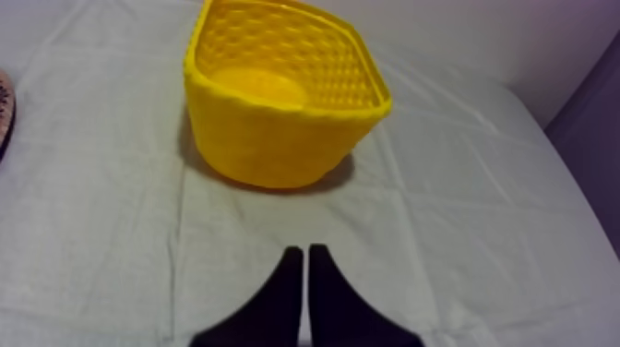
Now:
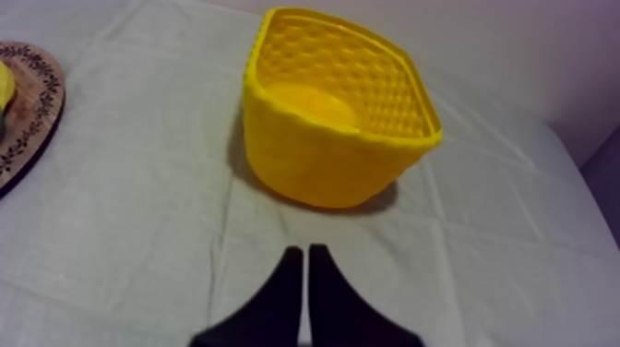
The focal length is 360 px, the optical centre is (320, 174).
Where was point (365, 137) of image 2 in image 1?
[309, 112]
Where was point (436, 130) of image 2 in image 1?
[385, 99]
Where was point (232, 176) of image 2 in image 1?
[184, 167]
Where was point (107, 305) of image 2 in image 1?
[72, 310]
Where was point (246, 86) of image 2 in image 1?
[186, 74]
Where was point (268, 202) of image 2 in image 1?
[222, 189]
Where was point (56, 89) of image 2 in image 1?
[6, 99]
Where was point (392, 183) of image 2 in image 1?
[347, 157]
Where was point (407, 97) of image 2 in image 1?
[355, 70]
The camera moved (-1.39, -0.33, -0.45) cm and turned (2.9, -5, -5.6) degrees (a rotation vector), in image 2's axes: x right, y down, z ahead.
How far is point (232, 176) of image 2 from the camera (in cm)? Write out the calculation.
In image 1: (184, 167)
Lens distortion: too large to triangulate
Estimated depth: about 31.7 cm
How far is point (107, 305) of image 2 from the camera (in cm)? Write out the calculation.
In image 1: (72, 310)
Lens distortion: too large to triangulate
Estimated depth: about 20.4 cm
